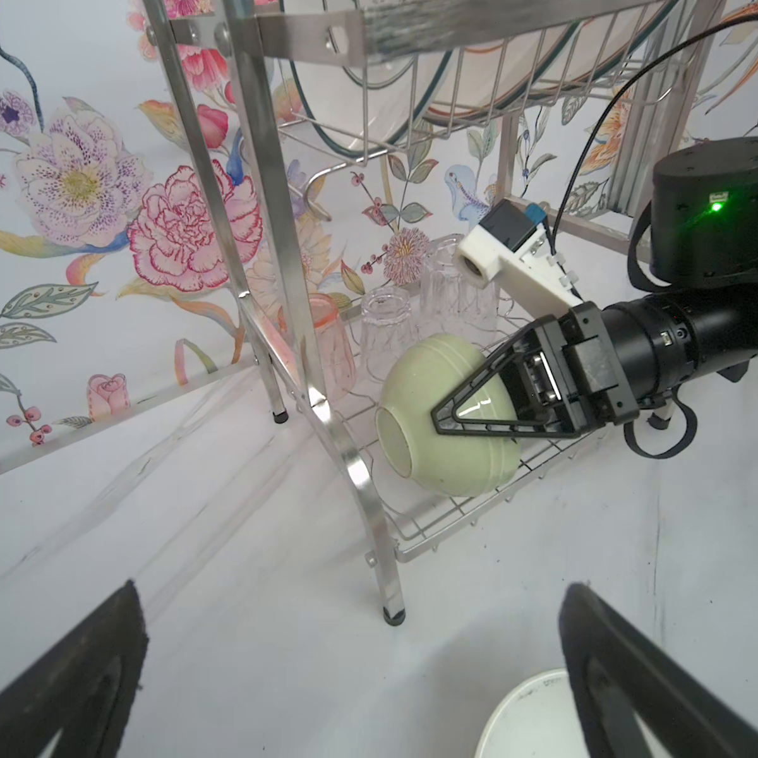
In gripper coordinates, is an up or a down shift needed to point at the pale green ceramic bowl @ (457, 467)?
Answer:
In the gripper's frame, pointing straight at the pale green ceramic bowl @ (457, 467) requires the gripper to move down.
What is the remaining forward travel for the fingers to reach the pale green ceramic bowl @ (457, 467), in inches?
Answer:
The pale green ceramic bowl @ (457, 467) is 6.1 inches ahead.
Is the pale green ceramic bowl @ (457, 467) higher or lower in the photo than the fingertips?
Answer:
The pale green ceramic bowl @ (457, 467) is higher in the photo.
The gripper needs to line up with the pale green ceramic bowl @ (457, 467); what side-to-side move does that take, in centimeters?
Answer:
It's 7.0 centimeters right.
